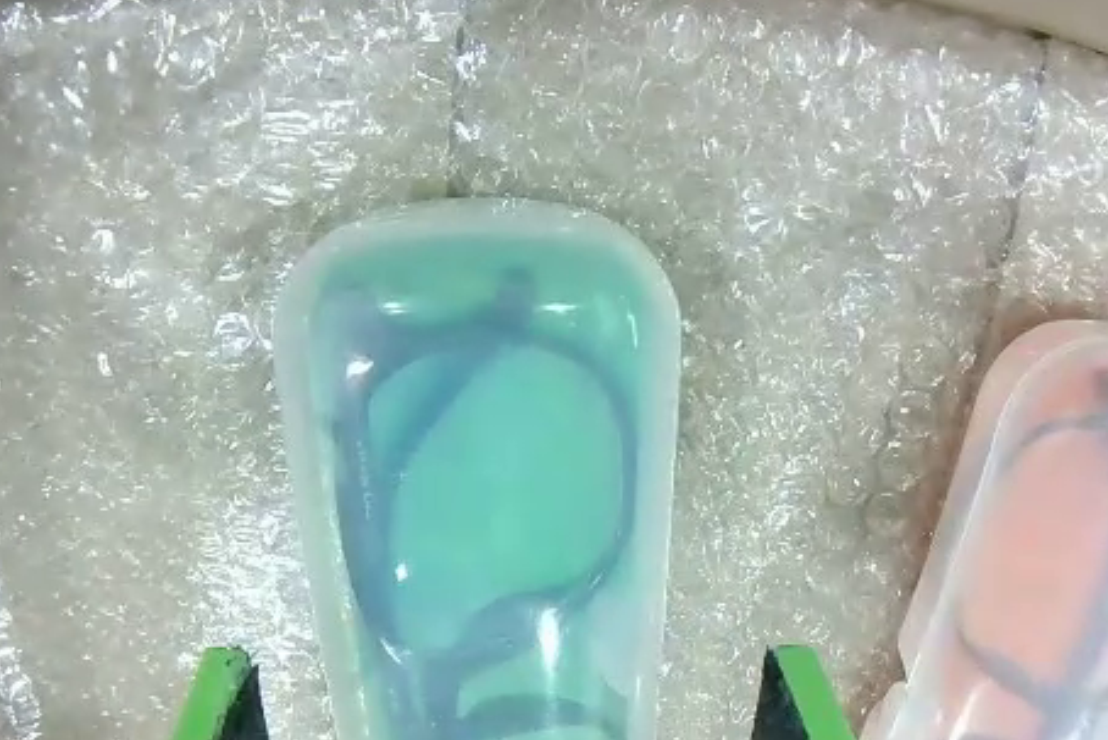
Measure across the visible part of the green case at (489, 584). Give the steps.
Physical size ≈ 6.2 cm
Endpoints: (311, 584), (665, 584)
Size in the image = 665 − 311 = 354 px
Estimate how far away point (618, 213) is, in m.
0.14
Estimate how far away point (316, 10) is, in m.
0.12
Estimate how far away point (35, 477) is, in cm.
15.9
